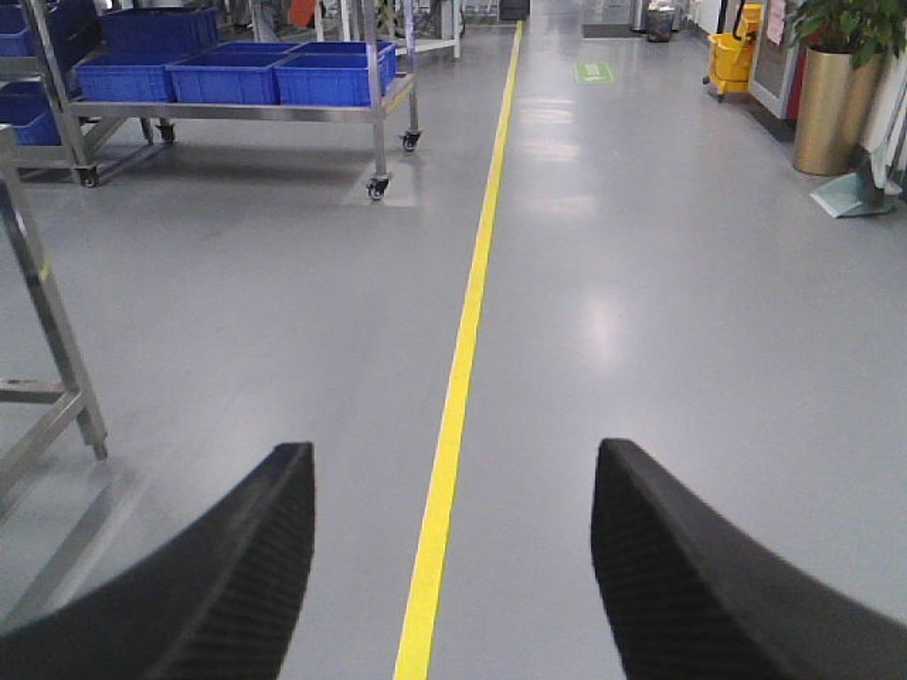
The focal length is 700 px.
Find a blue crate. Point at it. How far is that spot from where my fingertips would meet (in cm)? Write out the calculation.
Where the fingertips would meet: at (453, 491), depth ≈ 12.0 cm
Blue crate: at (228, 77), depth ≈ 301.6 cm
Forward = object depth - fingertip depth = 301.6 - 12.0 = 289.6 cm
Right of the fingertips ≈ -95.9 cm
Down from the fingertips ≈ -105.7 cm
Total distance = √(forward² + right² + down²) = √(289.6² + (-95.9)² + (-105.7)²) = 322.9 cm
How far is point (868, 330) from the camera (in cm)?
209.3
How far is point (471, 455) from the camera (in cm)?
165.2
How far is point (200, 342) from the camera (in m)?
2.113
